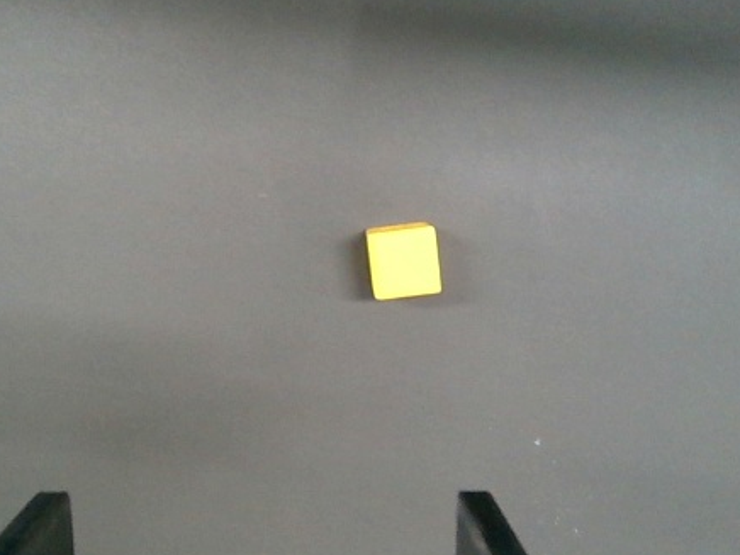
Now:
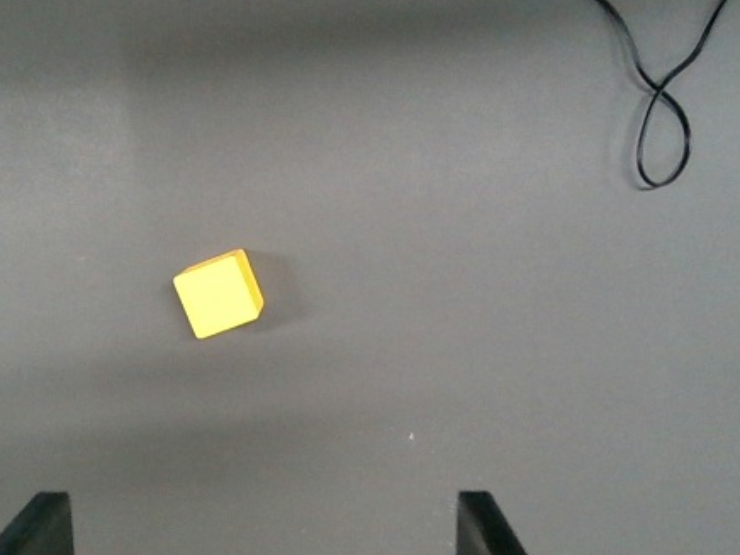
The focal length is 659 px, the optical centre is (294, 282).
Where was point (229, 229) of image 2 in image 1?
[421, 201]
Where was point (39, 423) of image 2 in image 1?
[175, 348]
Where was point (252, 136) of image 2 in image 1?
[464, 116]
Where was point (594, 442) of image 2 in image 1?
[711, 487]
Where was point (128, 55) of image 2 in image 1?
[364, 8]
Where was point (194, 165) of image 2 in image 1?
[400, 131]
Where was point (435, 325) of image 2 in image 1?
[590, 340]
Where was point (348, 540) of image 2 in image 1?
[448, 530]
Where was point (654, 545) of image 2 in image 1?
out of view
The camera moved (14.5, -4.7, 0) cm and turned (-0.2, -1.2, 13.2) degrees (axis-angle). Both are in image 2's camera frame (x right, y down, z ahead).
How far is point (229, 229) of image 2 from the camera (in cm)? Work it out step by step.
In image 1: (421, 201)
Lens distortion: small
With the camera's turn undone = (421, 201) rotated by (0.2, 1.2, -13.2) degrees = (413, 170)
Parallax in x = 413 - 229 = 184 px
Pixels from centre = 413 - 294 = 119 px
Depth = (focal length × move right - pixels from centre × move ahead) / parallax = (659 × 14.5 - 119 × 0) / 184 = (9555.5 - 0) / 184 = 9555.5 / 184 = 51.9 cm
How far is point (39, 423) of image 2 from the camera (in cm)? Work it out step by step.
In image 1: (175, 348)
Lens distortion: small
With the camera's turn undone = (175, 348) rotated by (0.2, 1.2, -13.2) degrees = (207, 369)
Parallax in x = 207 - 39 = 168 px
Pixels from centre = 207 - 294 = -87 px
Depth = (focal length × move right - pixels from centre × move ahead) / parallax = (659 × 14.5 - (-87) × 0) / 168 = (9555.5 - 0) / 168 = 9555.5 / 168 = 56.9 cm
